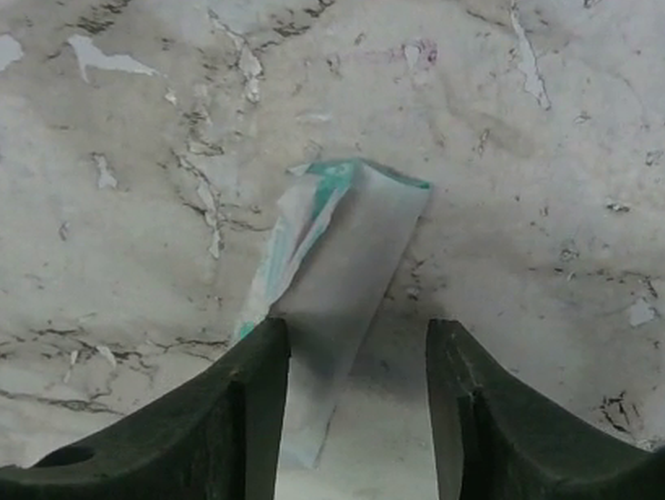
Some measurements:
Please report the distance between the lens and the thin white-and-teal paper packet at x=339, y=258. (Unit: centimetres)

The thin white-and-teal paper packet at x=339, y=258 has a depth from the camera of 14.8 centimetres.

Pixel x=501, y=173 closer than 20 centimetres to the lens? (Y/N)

Y

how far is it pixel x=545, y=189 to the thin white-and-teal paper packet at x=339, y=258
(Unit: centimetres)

Going straight from pixel x=545, y=189 to the thin white-and-teal paper packet at x=339, y=258 covers 4.8 centimetres.

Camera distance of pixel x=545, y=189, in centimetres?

From the viewpoint of this photo, pixel x=545, y=189 is 13.2 centimetres away.

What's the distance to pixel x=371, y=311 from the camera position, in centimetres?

The depth of pixel x=371, y=311 is 15.3 centimetres.

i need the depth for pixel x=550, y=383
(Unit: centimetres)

Pixel x=550, y=383 sits 15.3 centimetres from the camera.

